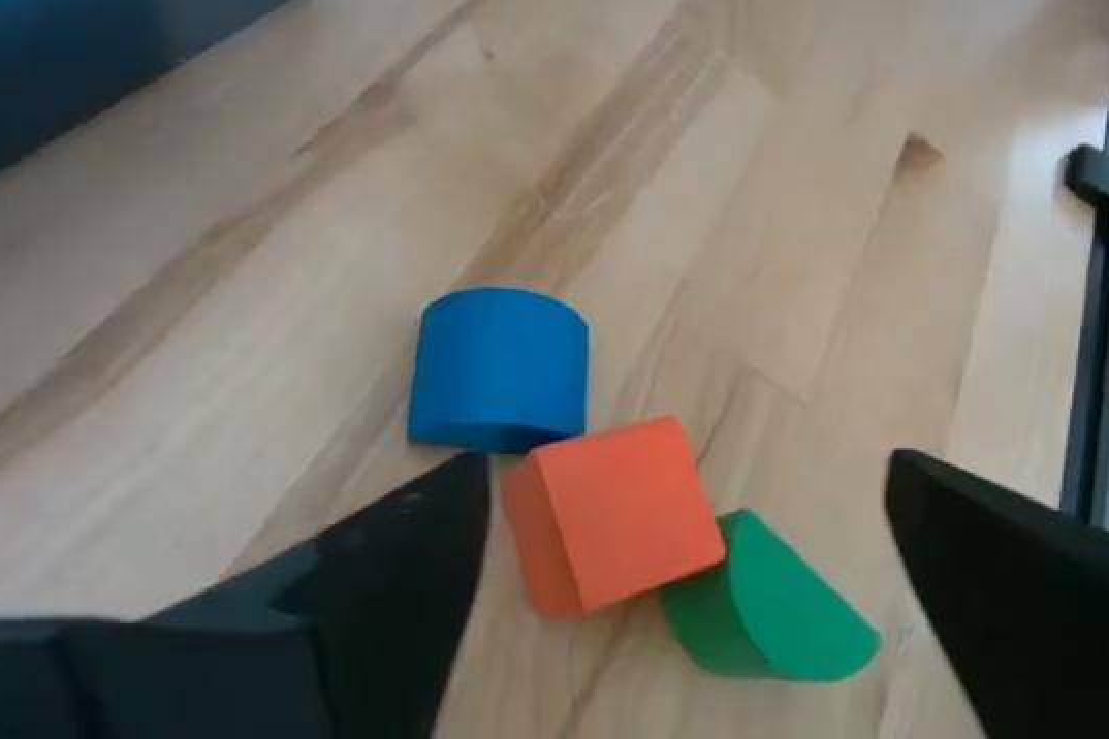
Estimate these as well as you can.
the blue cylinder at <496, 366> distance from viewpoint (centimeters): 13.0
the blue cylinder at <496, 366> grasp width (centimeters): 3.5
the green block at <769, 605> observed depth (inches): 4.8
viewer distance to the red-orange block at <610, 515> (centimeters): 11.7
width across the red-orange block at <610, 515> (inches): 1.5
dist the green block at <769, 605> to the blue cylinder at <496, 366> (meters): 0.068
